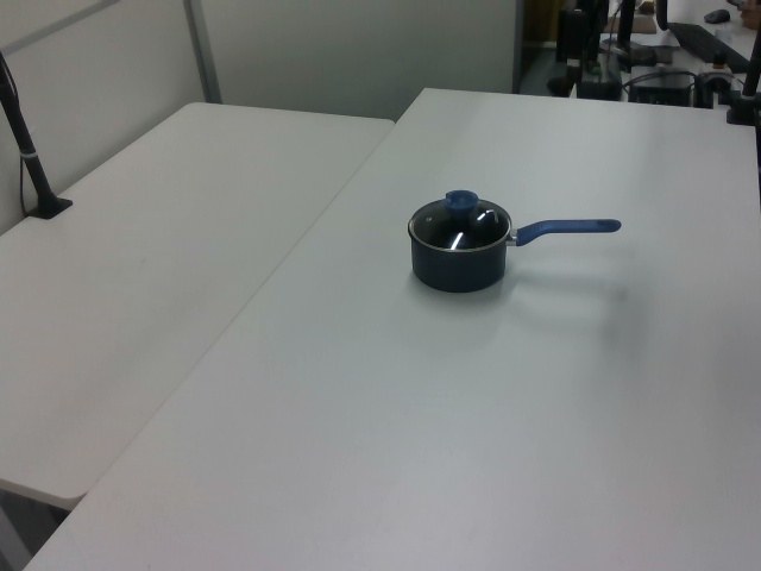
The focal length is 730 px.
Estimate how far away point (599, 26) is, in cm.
104.1
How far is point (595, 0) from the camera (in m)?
0.976
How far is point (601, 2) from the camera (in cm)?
101.1
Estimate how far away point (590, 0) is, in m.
0.961
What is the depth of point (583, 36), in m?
0.959
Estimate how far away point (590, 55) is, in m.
1.081
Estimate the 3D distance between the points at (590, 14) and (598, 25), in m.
0.075
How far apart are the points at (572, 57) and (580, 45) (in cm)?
2.0
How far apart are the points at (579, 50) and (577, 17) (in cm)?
4.2
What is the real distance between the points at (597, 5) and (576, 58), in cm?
8.1
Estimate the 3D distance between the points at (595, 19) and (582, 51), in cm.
5.2
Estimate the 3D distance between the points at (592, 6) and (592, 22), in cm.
2.1
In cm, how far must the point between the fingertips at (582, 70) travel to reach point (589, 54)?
4.4
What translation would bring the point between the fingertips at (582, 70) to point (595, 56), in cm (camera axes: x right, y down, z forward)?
2.6, -2.8, 2.3
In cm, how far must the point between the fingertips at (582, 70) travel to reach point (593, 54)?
4.5
